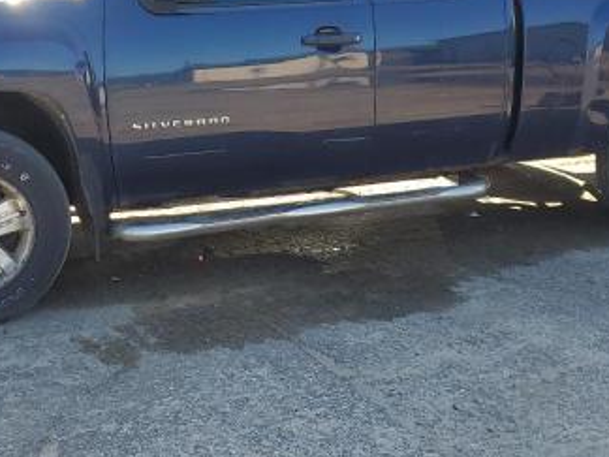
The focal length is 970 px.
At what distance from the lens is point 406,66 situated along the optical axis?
4729 mm

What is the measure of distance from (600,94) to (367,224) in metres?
1.54

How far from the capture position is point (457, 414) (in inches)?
140

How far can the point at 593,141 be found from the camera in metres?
5.47

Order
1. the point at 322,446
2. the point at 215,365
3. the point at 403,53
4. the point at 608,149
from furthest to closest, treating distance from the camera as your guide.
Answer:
1. the point at 608,149
2. the point at 403,53
3. the point at 215,365
4. the point at 322,446

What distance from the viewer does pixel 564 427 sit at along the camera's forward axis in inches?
137

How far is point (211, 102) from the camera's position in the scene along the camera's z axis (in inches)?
170

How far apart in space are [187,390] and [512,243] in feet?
8.54

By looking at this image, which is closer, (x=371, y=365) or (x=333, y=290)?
(x=371, y=365)

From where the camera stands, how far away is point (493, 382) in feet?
12.5

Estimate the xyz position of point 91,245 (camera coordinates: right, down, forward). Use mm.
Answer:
(-1216, 97, 5489)

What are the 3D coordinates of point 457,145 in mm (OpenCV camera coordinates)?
(789, -430, 5056)

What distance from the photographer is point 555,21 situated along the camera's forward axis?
506 cm

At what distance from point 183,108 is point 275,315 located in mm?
1026

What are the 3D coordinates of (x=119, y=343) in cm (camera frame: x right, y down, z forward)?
(-78, 48, 409)

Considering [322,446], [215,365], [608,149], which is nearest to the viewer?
[322,446]

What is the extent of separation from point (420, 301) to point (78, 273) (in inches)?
68.5

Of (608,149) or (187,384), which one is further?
(608,149)

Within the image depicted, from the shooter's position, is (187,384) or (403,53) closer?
(187,384)

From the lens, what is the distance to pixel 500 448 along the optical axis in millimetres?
3327

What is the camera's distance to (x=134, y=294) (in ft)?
15.4

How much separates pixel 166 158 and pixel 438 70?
1454mm

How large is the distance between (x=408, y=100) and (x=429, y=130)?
0.22 m
